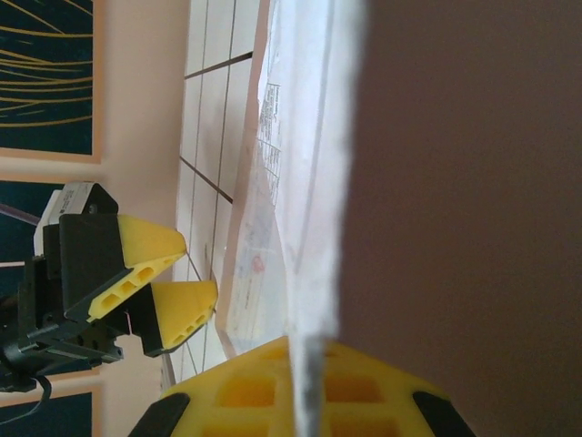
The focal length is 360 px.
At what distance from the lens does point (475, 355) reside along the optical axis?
0.086m

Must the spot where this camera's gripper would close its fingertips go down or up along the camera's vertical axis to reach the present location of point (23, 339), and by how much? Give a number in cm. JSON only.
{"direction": "down", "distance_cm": 2.8}

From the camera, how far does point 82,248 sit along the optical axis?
195 millimetres

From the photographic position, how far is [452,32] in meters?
0.091

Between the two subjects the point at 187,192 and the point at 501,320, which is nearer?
the point at 501,320

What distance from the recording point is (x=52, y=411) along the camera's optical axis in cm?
57.2

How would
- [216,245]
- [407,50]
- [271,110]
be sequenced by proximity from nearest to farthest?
1. [407,50]
2. [271,110]
3. [216,245]

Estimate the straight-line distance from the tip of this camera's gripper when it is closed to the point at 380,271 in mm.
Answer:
42

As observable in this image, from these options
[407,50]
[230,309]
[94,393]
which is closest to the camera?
[407,50]

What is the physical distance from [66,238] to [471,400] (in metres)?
0.204

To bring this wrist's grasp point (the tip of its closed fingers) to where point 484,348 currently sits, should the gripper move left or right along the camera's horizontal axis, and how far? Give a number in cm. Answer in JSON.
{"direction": "right", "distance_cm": 4.3}

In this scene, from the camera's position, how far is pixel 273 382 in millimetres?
68

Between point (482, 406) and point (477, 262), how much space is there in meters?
0.034

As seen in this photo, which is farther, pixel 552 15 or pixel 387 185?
pixel 387 185

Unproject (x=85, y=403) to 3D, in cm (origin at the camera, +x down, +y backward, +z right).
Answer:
(30.1, -59.0, -34.1)

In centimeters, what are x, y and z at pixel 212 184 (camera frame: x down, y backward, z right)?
(-3.4, -32.0, -7.0)

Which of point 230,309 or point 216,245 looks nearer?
point 230,309

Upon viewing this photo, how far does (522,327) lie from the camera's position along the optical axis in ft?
0.249

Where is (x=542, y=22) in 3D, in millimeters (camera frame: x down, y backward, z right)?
(-40, -72, 51)

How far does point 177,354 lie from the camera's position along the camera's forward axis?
485mm

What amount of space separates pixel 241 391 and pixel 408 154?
0.079 metres

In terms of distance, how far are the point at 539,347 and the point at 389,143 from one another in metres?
0.069

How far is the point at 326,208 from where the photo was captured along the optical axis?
14.4 centimetres

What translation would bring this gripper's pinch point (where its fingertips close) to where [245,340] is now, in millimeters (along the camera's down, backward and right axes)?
(42, -137, -31)

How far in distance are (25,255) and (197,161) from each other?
0.312 m

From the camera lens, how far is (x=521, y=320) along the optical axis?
0.076 meters

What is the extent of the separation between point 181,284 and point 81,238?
116 mm
